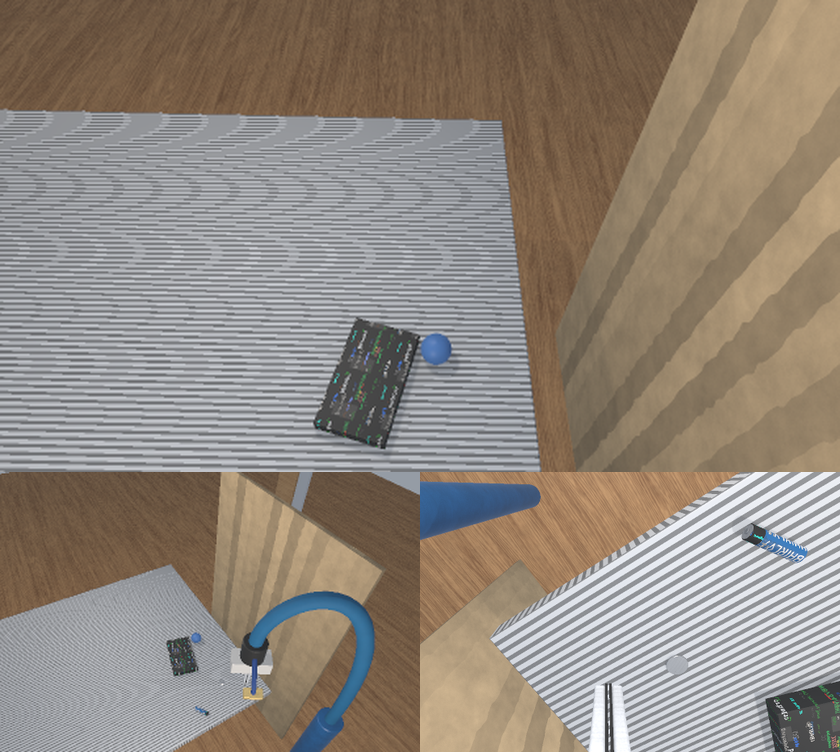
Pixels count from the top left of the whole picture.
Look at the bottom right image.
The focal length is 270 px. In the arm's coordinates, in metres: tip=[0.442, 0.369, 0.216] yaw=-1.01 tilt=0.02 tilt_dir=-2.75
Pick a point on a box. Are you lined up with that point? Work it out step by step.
Box: pixel (817, 726)
Where the gripper would land: (606, 597)
Offset right in the picture: about 0.199 m
Offset up in the picture: about -0.126 m
Picture right, in the arm's axes = (cos(yaw), sin(yaw)) = (cos(-1.01), sin(-1.01)) = (0.532, -0.847)
Picture up, in the arm's axes = (-sin(yaw), cos(yaw)) = (0.847, 0.532)
Move = offset right * picture right + offset up * picture up = 0.199 * (0.532, -0.847) + (-0.126) * (0.847, 0.532) = (-0.001, -0.236) m
Target = tip + move = (0.442, 0.369) + (-0.001, -0.236) = (0.441, 0.133) m
Distance to move = sqrt((-0.001)^2 + (-0.236)^2) = 0.236 m
Lined up (within 0.02 m)? 0.236 >= 0.02, so no
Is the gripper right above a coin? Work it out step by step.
Coin: pixel (677, 664)
Where the gripper would land: (606, 597)
Offset right in the picture: about 0.068 m
Offset up in the picture: about -0.071 m
Picture right, in the arm's axes = (cos(yaw), sin(yaw)) = (cos(-1.01), sin(-1.01)) = (0.532, -0.847)
Picture up, in the arm's axes = (-sin(yaw), cos(yaw)) = (0.847, 0.532)
Move = offset right * picture right + offset up * picture up = 0.068 * (0.532, -0.847) + (-0.071) * (0.847, 0.532) = (-0.024, -0.095) m
Target = tip + move = (0.442, 0.369) + (-0.024, -0.095) = (0.418, 0.274) m
Distance to move = sqrt((-0.024)^2 + (-0.095)^2) = 0.098 m
Lined up (within 0.02 m)? 0.098 >= 0.02, so no
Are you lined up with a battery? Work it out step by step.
Battery: pixel (774, 543)
Where the gripper would land: (606, 597)
Offset right in the picture: about 0.134 m
Offset up in the picture: about 0.050 m
Picture right, in the arm's axes = (cos(yaw), sin(yaw)) = (cos(-1.01), sin(-1.01)) = (0.532, -0.847)
Picture up, in the arm's axes = (-sin(yaw), cos(yaw)) = (0.847, 0.532)
Move = offset right * picture right + offset up * picture up = 0.134 * (0.532, -0.847) + 0.050 * (0.847, 0.532) = (0.114, -0.087) m
Target = tip + move = (0.442, 0.369) + (0.114, -0.087) = (0.556, 0.282) m
Distance to move = sqrt(0.114^2 + (-0.087)^2) = 0.143 m
Lined up (within 0.02 m)? 0.143 >= 0.02, so no
